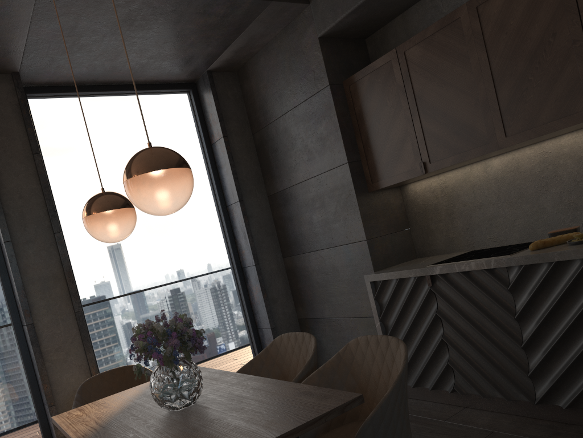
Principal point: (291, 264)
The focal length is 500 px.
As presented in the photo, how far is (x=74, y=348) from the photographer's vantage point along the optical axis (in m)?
3.72

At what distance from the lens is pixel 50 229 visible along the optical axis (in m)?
3.72

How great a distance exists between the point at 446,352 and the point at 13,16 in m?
3.38

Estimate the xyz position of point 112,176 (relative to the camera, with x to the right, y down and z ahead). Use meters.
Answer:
(-1.52, -0.75, 4.27)

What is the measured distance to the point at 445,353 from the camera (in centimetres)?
333

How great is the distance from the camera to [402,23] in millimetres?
3704

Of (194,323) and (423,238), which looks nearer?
(423,238)

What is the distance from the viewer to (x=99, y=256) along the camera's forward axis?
4147mm

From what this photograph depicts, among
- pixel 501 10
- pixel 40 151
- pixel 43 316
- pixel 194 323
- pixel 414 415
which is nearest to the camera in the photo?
pixel 501 10

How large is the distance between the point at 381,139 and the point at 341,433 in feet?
7.42

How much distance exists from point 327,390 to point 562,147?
2.22 m

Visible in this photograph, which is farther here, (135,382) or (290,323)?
(290,323)

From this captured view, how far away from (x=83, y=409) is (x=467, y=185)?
2.82 metres

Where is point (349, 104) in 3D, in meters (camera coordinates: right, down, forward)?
(0.44, -1.23, 3.83)

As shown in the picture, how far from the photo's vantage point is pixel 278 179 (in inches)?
180

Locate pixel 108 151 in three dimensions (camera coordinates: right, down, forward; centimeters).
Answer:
(-155, -96, 427)

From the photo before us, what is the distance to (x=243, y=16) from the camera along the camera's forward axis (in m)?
3.68

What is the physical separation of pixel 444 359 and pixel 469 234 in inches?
36.8

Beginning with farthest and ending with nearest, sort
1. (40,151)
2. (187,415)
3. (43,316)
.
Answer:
(40,151)
(43,316)
(187,415)

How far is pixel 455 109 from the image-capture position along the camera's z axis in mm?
3113

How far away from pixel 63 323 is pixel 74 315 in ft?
0.30

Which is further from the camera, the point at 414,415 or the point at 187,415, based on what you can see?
the point at 414,415

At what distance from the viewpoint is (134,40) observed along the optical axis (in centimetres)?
363
